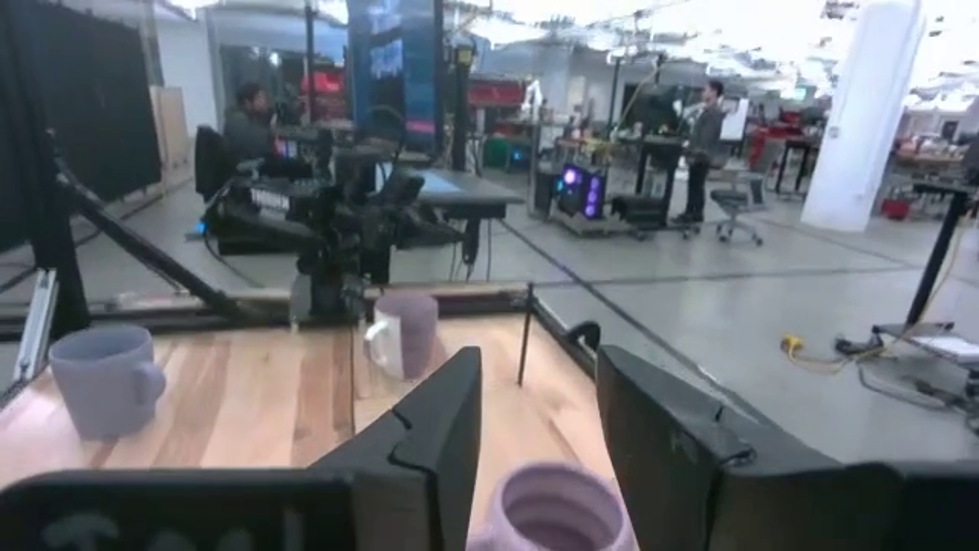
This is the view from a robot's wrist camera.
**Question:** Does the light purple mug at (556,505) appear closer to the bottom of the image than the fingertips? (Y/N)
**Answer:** Y

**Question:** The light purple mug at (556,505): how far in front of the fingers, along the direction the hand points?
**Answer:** 15.4 cm

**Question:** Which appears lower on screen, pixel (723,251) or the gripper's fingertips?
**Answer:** the gripper's fingertips

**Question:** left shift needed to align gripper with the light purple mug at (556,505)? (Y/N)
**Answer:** N

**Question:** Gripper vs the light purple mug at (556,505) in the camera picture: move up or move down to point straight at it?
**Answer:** down

